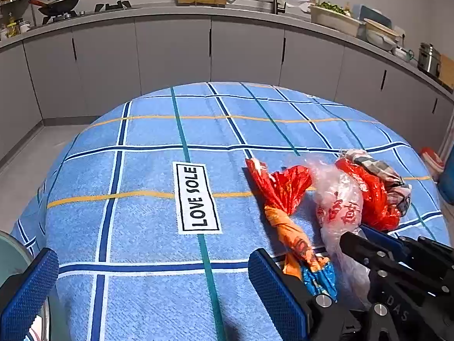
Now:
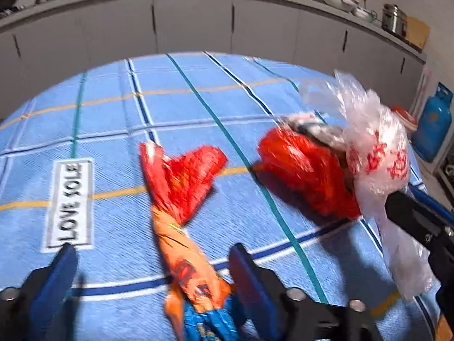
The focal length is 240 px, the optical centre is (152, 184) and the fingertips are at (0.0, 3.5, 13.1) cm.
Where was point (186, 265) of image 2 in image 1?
[302, 242]
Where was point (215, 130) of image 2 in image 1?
[293, 155]
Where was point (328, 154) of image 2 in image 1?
[377, 181]
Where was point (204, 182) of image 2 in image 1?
[300, 192]
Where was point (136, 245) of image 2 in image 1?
[253, 233]
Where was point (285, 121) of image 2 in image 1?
[344, 155]
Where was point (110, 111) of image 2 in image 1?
[207, 127]
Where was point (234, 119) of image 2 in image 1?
[305, 149]
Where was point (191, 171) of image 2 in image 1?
[291, 183]
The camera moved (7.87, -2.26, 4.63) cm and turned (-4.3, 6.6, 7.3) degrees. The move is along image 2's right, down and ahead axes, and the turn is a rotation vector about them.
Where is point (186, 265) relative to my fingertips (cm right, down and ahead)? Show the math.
In image 1: (302, 242)
Lens distortion: too large to triangulate
Estimated depth ~ 11.3 cm
Right of the camera ~ 1.7 cm
Down from the camera ~ 4.0 cm
From the fingertips = (right, down, depth) - fingertips = (1.7, 4.0, 11.3) - (0.0, 3.5, 13.1) = (1.7, 0.5, -1.8) cm
Would closing now pinch that exact spot? yes
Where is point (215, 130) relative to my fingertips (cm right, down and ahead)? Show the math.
In image 1: (293, 155)
Lens distortion: too large to triangulate
Estimated depth ~ 24.0 cm
Right of the camera ~ 6.6 cm
Down from the camera ~ -5.6 cm
From the fingertips = (right, down, depth) - fingertips = (6.6, -5.6, 24.0) - (0.0, 3.5, 13.1) = (6.6, -9.1, 10.9) cm
Would closing now pinch that exact spot? no
